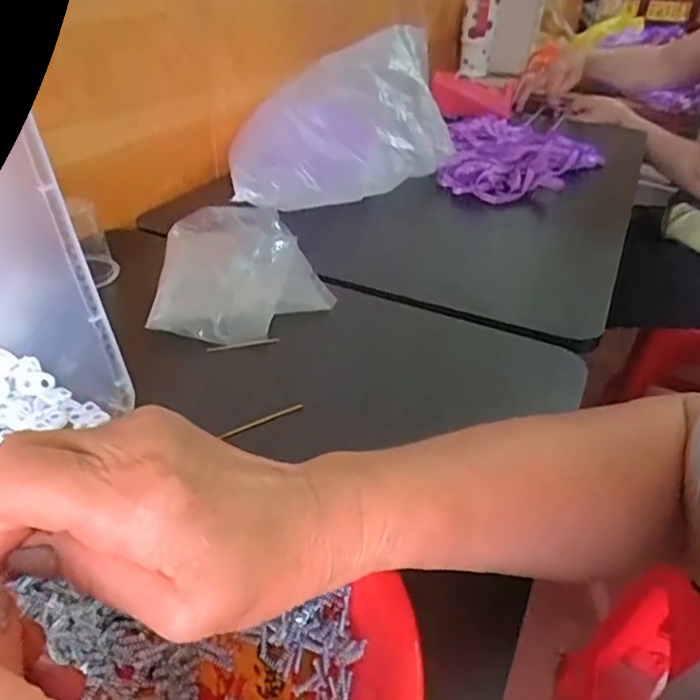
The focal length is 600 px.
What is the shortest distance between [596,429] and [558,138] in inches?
26.57

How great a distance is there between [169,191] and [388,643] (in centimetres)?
62.8

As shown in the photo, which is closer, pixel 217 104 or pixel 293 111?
pixel 293 111

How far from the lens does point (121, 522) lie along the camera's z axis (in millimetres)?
176

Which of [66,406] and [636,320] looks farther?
[636,320]

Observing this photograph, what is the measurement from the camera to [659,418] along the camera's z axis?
0.318 metres

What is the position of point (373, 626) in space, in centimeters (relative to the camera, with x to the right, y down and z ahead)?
(1.0, 12.4, 27.0)

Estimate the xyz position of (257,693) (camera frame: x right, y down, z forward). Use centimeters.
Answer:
(-3.9, 14.5, 25.4)

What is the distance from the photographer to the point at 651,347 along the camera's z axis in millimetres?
1217

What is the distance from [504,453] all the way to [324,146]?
49.1 cm

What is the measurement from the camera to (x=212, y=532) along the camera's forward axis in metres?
0.184

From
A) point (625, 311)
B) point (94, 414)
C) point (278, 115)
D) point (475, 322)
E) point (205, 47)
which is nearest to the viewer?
point (94, 414)

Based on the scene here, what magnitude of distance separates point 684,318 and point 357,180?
764 millimetres

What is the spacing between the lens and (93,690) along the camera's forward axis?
0.248 meters

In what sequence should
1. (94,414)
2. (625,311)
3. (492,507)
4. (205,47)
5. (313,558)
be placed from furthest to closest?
(625,311) > (205,47) > (94,414) > (492,507) > (313,558)

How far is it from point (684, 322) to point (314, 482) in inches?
43.69

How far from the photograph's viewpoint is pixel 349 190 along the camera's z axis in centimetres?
69.1

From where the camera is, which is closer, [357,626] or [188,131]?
[357,626]

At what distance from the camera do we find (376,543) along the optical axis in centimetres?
22.9

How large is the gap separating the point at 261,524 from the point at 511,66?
1.448 m

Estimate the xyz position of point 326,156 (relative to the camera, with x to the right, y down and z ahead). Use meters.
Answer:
(-0.026, -0.215, 0.669)

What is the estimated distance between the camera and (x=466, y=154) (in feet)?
2.738

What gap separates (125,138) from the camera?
72.0 cm
